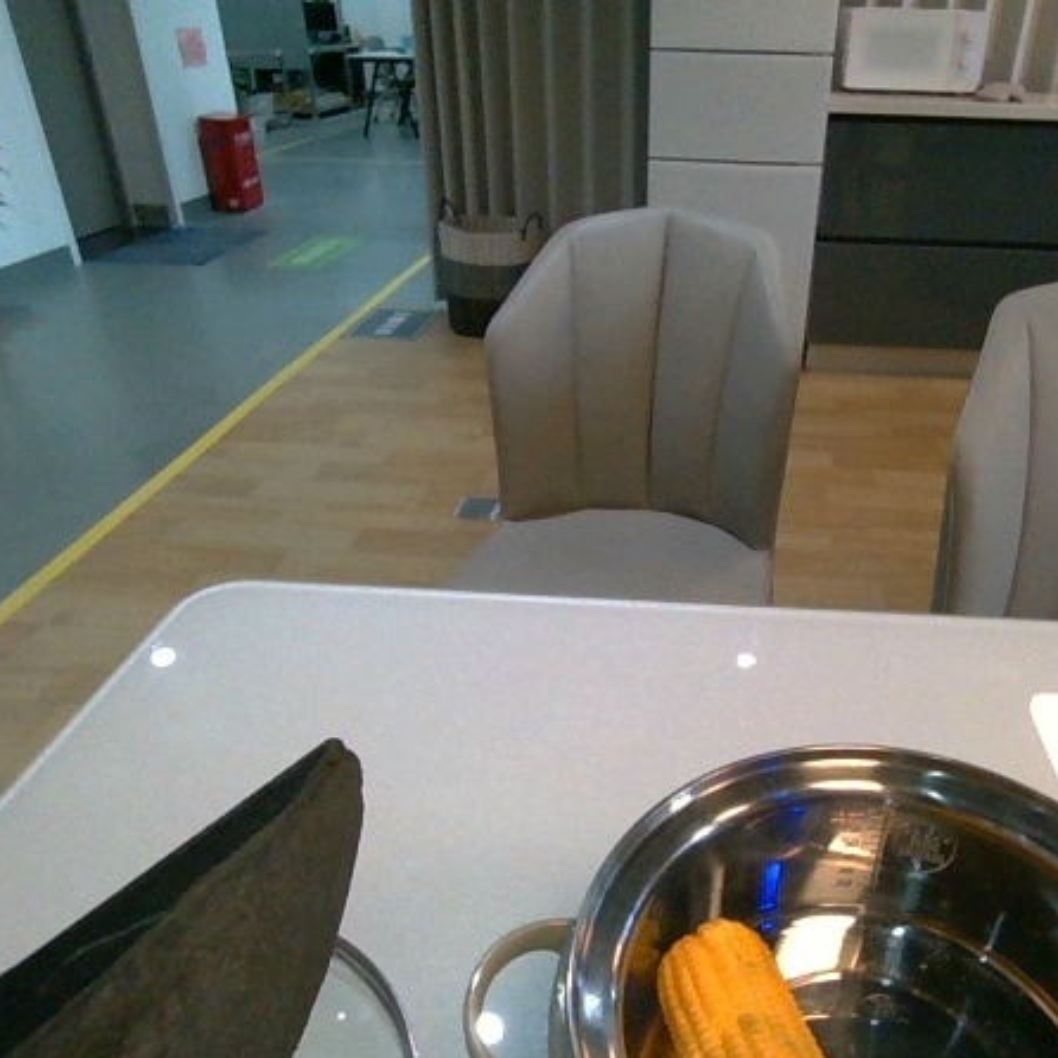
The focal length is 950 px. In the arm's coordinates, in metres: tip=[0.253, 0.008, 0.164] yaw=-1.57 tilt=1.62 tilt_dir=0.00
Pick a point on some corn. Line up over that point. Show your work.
Corn: pixel (746, 1042)
Where the gripper would land: below the image
Offset right in the image ≈ 0.028 m
Offset up in the image ≈ 0.144 m
Image right, in the arm's axes = (cos(yaw), sin(yaw)) = (cos(-1.57), sin(-1.57)) = (0.001, -1.000)
Image up, in the arm's axes = (-sin(yaw), cos(yaw)) = (1.000, 0.001)
Move = offset right * image right + offset up * image up = 0.028 * (0.001, -1.000) + 0.144 * (1.000, 0.001) = (0.144, -0.028) m
Target = tip + move = (0.253, 0.008) + (0.144, -0.028) = (0.397, -0.020) m
Distance to move = sqrt(0.144^2 + (-0.028)^2) = 0.147 m
Lined up before the move (within 0.02 m)? 0.147 >= 0.02, so no
